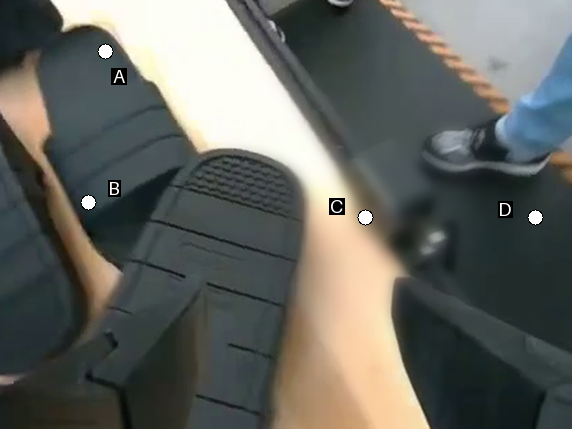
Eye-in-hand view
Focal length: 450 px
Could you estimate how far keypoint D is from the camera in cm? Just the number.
105.6
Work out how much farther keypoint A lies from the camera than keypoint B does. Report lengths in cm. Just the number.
6.2
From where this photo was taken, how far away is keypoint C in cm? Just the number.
29.5
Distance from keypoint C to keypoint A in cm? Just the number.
23.2
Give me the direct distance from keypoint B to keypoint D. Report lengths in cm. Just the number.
105.0
